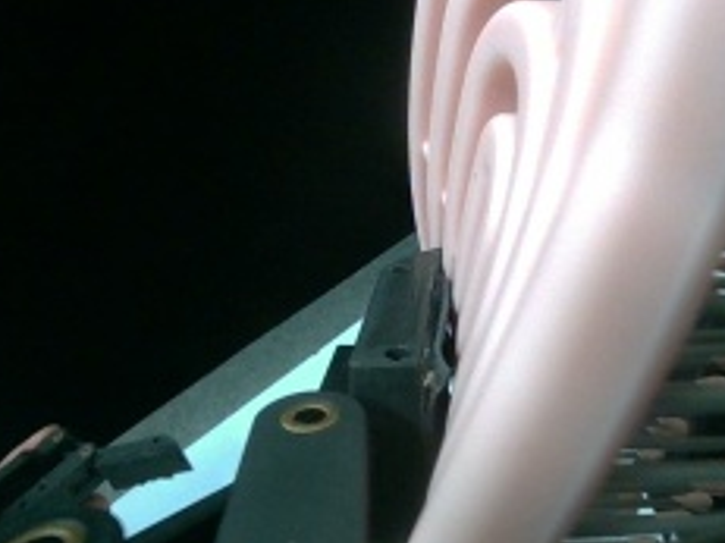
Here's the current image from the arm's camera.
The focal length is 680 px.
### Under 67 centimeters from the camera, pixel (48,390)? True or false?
False

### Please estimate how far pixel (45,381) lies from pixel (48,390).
2.1 centimeters

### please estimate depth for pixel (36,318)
103.7 centimeters

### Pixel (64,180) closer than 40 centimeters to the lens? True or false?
False

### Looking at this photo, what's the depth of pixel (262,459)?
6.7 centimeters

